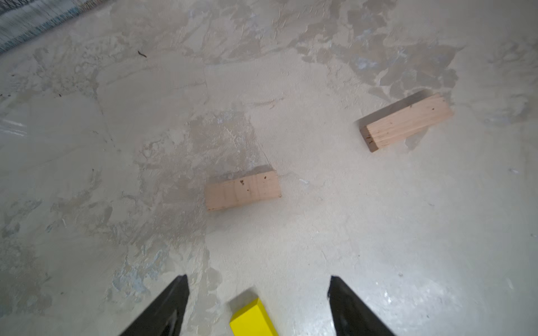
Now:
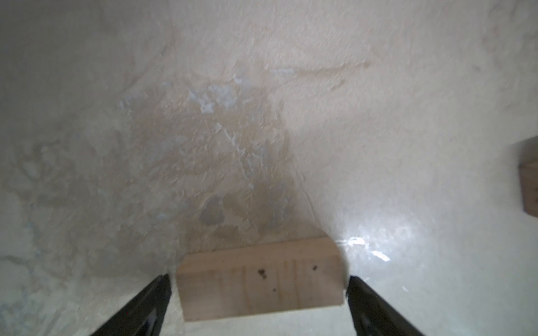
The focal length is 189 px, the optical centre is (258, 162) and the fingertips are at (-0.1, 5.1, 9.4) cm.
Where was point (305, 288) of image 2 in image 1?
[262, 188]
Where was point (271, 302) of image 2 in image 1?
[247, 196]
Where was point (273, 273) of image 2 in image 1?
[247, 181]
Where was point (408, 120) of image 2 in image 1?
[303, 117]
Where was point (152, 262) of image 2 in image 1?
[192, 193]
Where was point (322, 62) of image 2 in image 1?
[264, 99]
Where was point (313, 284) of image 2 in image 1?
[265, 186]
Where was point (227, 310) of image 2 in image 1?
[227, 202]
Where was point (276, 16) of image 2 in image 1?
[245, 86]
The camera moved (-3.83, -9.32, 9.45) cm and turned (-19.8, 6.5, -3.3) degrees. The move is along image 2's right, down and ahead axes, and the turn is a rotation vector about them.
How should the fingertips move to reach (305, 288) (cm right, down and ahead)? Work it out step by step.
Same point in image 1: (262, 188)
Lens distortion: small
With the camera's turn undone = (262, 188) rotated by (19.8, -6.5, 3.3) degrees = (241, 121)
Shift in y = 121 - 288 = -167 px
Pixels from centre = 121 - 162 = -41 px
Depth = (focal length * move down - pixels from centre * move ahead) / shift = (189 * (-9.32) - (-41) * 9.45) / (-167) = (-1761.48 - (-387.45)) / (-167) = -1374.03 / (-167) = 8.2 cm
Right of the camera: about 2.1 cm
Down from the camera: about 5.1 cm
Offset = (right, down, depth) - fingertips = (2.1, 5.1, 8.2) - (-0.1, 5.1, 9.4) = (2.2, 0.0, -1.2) cm
Is that point where the fingertips would close? maybe
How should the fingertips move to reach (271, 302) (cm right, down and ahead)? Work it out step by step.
Same point in image 1: (247, 196)
Lens distortion: small
With the camera's turn undone = (247, 196) rotated by (19.8, -6.5, 3.3) degrees = (225, 129)
Shift in y = 129 - 302 = -173 px
Pixels from centre = 129 - 162 = -33 px
Depth = (focal length * move down - pixels from centre * move ahead) / shift = (189 * (-9.32) - (-33) * 9.45) / (-173) = (-1761.48 - (-311.85)) / (-173) = -1449.63 / (-173) = 8.4 cm
Right of the camera: about 0.6 cm
Down from the camera: about 5.8 cm
Offset = (right, down, depth) - fingertips = (0.6, 5.8, 8.4) - (-0.1, 5.1, 9.4) = (0.7, 0.7, -1.0) cm
Is that point where the fingertips would close? yes
